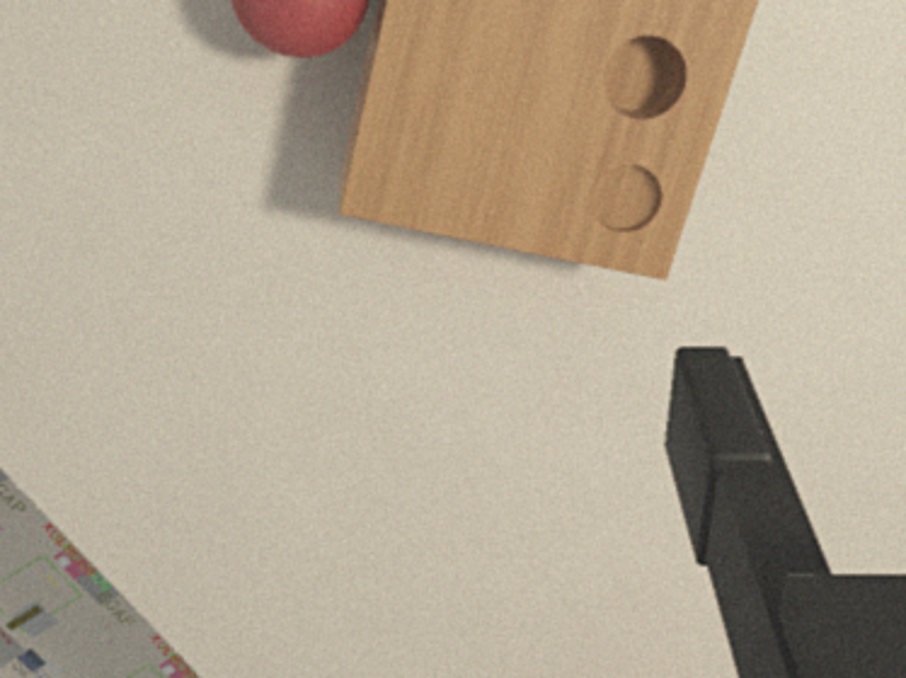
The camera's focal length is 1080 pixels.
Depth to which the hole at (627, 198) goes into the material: 0.5cm
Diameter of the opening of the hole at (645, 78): 3.0cm
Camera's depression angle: 64 degrees
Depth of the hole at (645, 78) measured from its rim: 1.6cm
